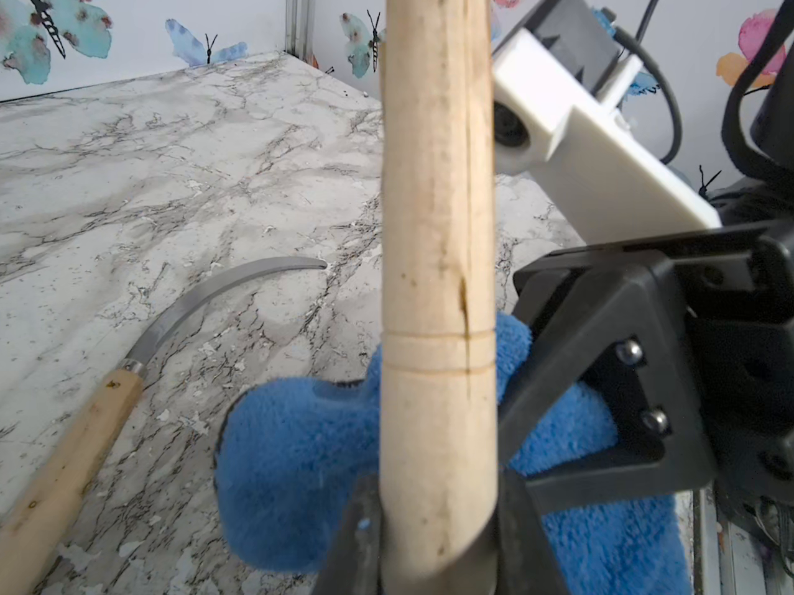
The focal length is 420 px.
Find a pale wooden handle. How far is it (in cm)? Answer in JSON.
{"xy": [12, 566], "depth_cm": 17.2}
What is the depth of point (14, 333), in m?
0.260
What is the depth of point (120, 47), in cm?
52.2
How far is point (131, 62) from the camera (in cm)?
53.9
